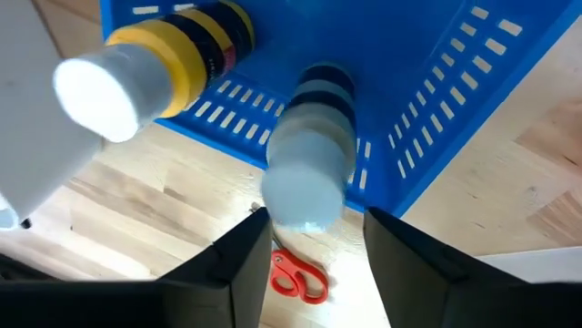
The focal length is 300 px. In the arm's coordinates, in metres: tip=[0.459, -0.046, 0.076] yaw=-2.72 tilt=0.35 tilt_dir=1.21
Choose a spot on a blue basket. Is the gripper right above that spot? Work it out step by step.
Blue basket: pixel (437, 56)
Going straight down, the gripper lands at: (346, 120)
Error right in the picture ≈ 0.042 m
Error up in the picture ≈ 0.042 m
Picture right, in the arm's axes = (cos(yaw), sin(yaw)) = (cos(-2.72), sin(-2.72)) = (-0.912, -0.409)
Picture up, in the arm's axes = (-sin(yaw), cos(yaw)) = (0.409, -0.912)
Move = error right × picture right + error up × picture up = 0.042 × (-0.912, -0.409) + 0.042 × (0.409, -0.912) = (-0.021, -0.055) m
Target = tip + move = (0.459, -0.046) + (-0.021, -0.055) = (0.438, -0.101) m
Distance to move = √((-0.021)² + (-0.055)²) = 0.059 m
Lined up (within 0.02 m)? 0.059 ≥ 0.02, so no
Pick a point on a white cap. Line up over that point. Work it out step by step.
White cap: pixel (112, 83)
Going straight down, the gripper lands at: (346, 120)
Error right in the picture ≈ -0.059 m
Error up in the picture ≈ 0.052 m
Picture right, in the arm's axes = (cos(yaw), sin(yaw)) = (cos(-2.72), sin(-2.72)) = (-0.912, -0.409)
Picture up, in the arm's axes = (-sin(yaw), cos(yaw)) = (0.409, -0.912)
Move = error right × picture right + error up × picture up = -0.059 × (-0.912, -0.409) + 0.052 × (0.409, -0.912) = (0.075, -0.023) m
Target = tip + move = (0.459, -0.046) + (0.075, -0.023) = (0.534, -0.069) m
Distance to move = √(0.075² + (-0.023)²) = 0.078 m
Lined up to begin with (within 0.02 m)? 0.078 ≥ 0.02, so no
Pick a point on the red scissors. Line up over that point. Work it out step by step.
Red scissors: pixel (292, 268)
Going straight down, the gripper lands at: (346, 120)
Error right in the picture ≈ -0.034 m
Error up in the picture ≈ -0.146 m
Picture right, in the arm's axes = (cos(yaw), sin(yaw)) = (cos(-2.72), sin(-2.72)) = (-0.912, -0.409)
Picture up, in the arm's axes = (-sin(yaw), cos(yaw)) = (0.409, -0.912)
Move = error right × picture right + error up × picture up = -0.034 × (-0.912, -0.409) + (-0.146) × (0.409, -0.912) = (-0.029, 0.147) m
Target = tip + move = (0.459, -0.046) + (-0.029, 0.147) = (0.430, 0.101) m
Distance to move = √((-0.029)² + 0.147²) = 0.150 m
Lined up to begin with (within 0.02 m)? 0.150 ≥ 0.02, so no
